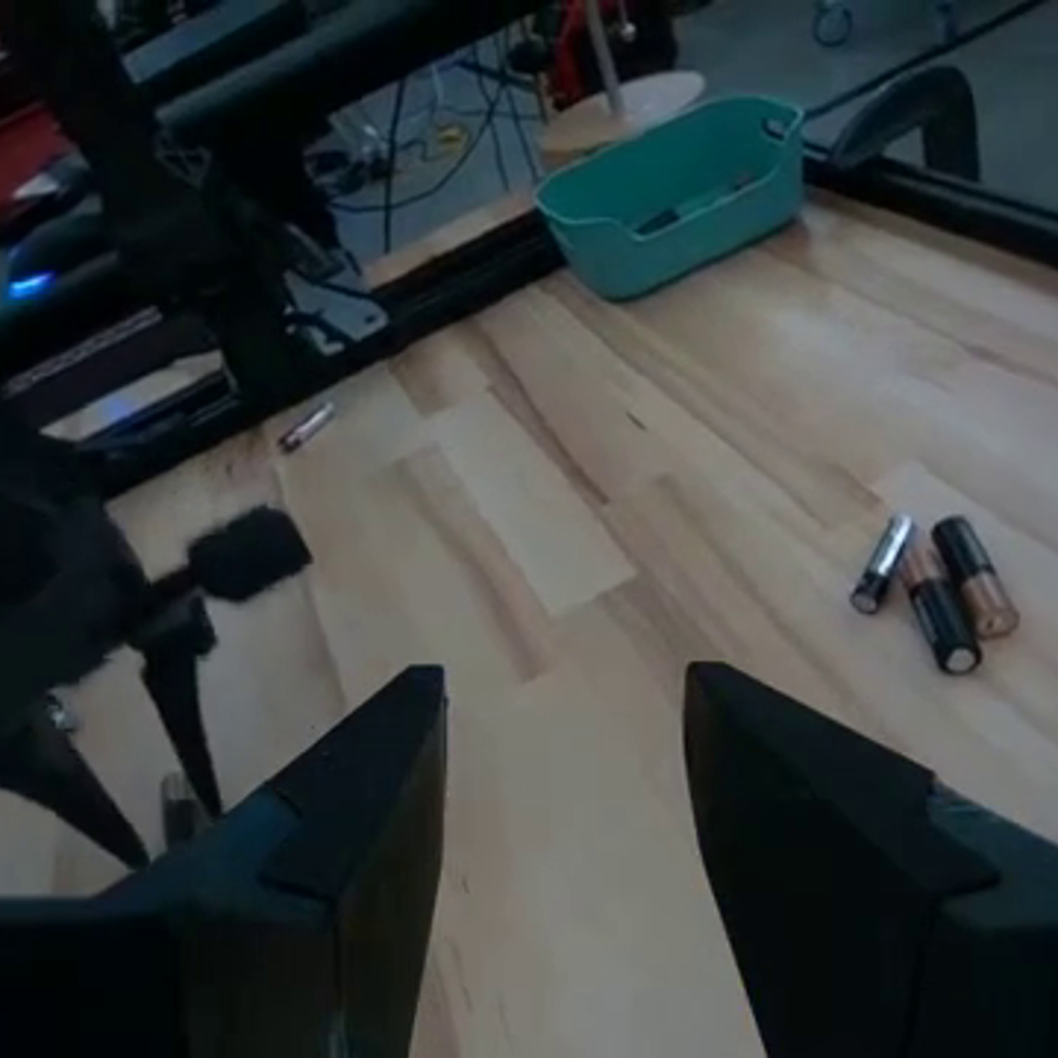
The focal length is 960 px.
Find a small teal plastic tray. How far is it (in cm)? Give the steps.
Location: (695, 221)
Opposite edges: (565, 249), (802, 137)
Apparent size = sqrt((802 - 565)^2 + (249 - 137)^2) = 262 px
Real size: about 15.0 cm
Depth = focal length * real size / apparent size = 960 * 15.0 / 262 = 55.0 cm
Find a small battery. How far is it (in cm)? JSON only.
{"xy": [921, 568], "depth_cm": 33.5}
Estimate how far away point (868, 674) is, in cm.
32.0
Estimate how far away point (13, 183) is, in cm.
230.5
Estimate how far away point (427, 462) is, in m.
0.527
